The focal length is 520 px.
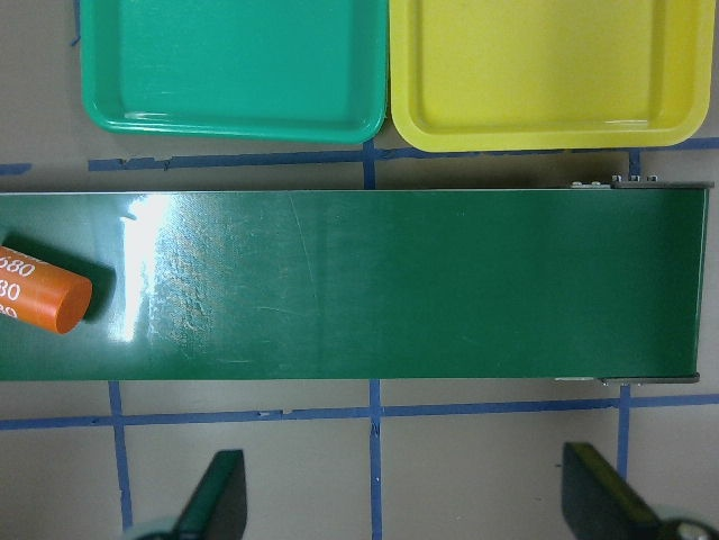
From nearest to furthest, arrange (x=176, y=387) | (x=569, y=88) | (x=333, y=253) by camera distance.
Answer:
(x=333, y=253), (x=569, y=88), (x=176, y=387)

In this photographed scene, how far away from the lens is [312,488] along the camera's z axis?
1.665ft

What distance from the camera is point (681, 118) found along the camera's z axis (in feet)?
1.416

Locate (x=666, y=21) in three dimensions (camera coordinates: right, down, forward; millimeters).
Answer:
(258, -210, 440)

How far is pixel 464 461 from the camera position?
1.650 ft

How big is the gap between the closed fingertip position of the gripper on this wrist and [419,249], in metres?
0.256

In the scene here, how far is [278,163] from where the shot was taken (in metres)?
0.463

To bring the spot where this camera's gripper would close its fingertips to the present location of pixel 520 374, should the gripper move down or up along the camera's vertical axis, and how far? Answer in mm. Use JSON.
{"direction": "down", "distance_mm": 25}

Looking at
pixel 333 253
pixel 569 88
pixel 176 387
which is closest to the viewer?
pixel 333 253

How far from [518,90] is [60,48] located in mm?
398

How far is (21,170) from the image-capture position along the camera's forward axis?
1.524 ft

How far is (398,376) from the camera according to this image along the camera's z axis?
41.5 cm

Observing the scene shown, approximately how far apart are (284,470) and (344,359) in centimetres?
16.5

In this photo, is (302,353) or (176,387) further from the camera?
(176,387)

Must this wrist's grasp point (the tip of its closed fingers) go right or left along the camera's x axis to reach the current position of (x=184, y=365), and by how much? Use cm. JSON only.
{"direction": "left", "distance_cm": 15.2}

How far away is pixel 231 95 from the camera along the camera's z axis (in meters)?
0.453

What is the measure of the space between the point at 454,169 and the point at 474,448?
0.866 ft

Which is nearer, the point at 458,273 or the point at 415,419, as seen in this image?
the point at 458,273

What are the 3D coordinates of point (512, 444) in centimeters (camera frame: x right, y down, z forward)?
(14.5, 16.7, 50.0)

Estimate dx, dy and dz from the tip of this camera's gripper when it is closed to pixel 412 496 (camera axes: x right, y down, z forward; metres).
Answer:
(0.038, 0.163, 0.348)

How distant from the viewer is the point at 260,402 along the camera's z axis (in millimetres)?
495

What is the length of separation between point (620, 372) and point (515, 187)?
0.178 m

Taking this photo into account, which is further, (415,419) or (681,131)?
(415,419)

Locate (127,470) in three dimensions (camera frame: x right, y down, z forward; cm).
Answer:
(-22.7, 19.4, 50.5)

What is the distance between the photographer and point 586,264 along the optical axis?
40.4cm

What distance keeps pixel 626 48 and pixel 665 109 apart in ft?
0.204

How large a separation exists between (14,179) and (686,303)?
0.579 meters
